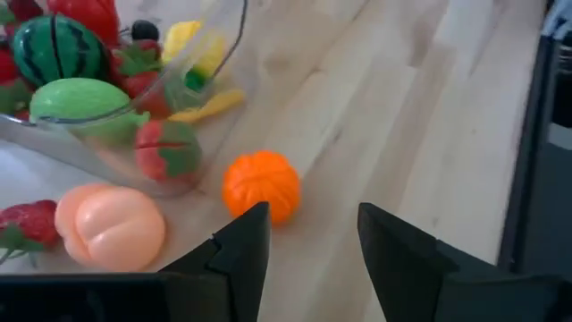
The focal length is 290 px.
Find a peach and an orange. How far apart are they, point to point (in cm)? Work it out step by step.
Peach: at (110, 226), depth ≈ 16.2 cm
Orange: at (260, 186), depth ≈ 18.0 cm
Offset in the image plane ≈ 8.6 cm
Depth offset = 18.0 - 16.2 = 1.8 cm
Distance = √(offset in the image plane² + depth offset²) = √(8.6² + 1.8²) = 8.8 cm
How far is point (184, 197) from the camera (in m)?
0.214
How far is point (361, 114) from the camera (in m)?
0.252
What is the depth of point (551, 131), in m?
0.244
